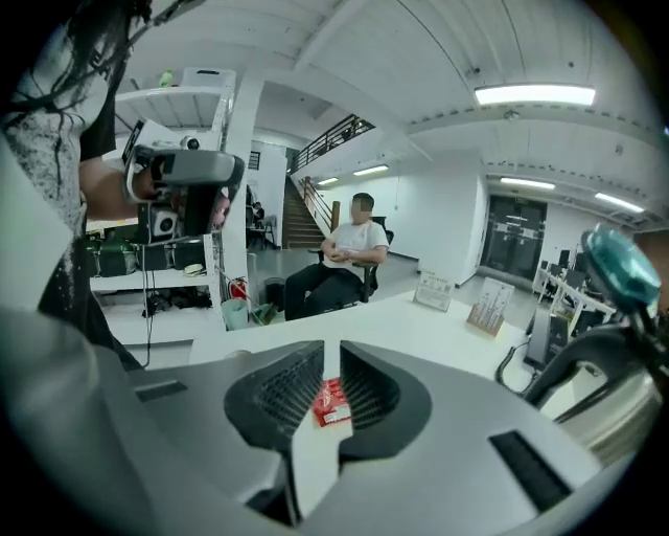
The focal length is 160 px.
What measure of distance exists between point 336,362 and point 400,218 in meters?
4.228

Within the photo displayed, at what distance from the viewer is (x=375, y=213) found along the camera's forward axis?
4501 mm

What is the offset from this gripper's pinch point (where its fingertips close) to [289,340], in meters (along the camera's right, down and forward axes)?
(-0.084, 0.104, 0.190)

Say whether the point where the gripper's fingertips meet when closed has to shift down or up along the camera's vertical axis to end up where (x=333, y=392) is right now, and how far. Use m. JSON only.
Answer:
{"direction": "down", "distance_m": 0.138}

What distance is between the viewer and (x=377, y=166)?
3529 millimetres

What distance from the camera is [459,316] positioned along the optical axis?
40.8cm

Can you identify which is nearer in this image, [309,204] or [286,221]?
[286,221]

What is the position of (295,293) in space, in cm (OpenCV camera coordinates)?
(-32.9, 25.6, 132.4)

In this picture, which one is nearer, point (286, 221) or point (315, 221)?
point (286, 221)

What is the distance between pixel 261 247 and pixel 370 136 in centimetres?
359.7

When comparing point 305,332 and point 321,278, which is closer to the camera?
point 305,332

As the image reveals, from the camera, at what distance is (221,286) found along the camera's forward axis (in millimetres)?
1392

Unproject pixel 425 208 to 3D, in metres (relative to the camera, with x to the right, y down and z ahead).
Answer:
(2.156, -1.285, 3.241)

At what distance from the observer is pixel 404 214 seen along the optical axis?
374.9cm

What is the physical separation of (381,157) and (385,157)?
11.0 cm

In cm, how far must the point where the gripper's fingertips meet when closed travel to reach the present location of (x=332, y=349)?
21.4

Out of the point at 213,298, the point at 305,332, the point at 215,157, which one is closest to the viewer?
the point at 215,157

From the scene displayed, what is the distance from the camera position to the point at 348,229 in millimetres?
1463

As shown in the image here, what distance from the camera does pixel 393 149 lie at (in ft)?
9.838

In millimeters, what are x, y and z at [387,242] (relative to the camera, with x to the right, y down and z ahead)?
(445, -179, 1251)

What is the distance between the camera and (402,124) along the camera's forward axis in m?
2.040

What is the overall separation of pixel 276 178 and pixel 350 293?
10.181 feet

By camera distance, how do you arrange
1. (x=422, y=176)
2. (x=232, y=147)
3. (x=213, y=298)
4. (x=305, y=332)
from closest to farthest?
(x=305, y=332)
(x=213, y=298)
(x=232, y=147)
(x=422, y=176)

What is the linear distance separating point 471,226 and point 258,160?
7.447m

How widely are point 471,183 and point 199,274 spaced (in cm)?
428.6

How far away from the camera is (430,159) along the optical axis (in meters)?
2.762

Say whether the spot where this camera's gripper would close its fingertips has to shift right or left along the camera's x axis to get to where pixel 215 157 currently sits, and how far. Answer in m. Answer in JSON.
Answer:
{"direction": "left", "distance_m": 0.088}
